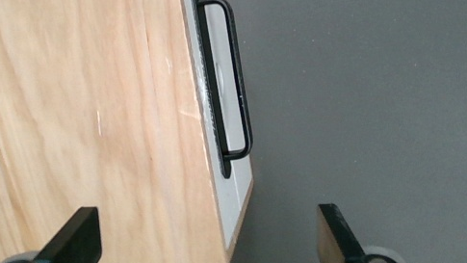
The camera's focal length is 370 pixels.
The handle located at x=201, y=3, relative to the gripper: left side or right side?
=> Left.
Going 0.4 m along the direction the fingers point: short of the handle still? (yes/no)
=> No.
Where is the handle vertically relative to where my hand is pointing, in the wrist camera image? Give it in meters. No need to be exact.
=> Up: 0.13 m.
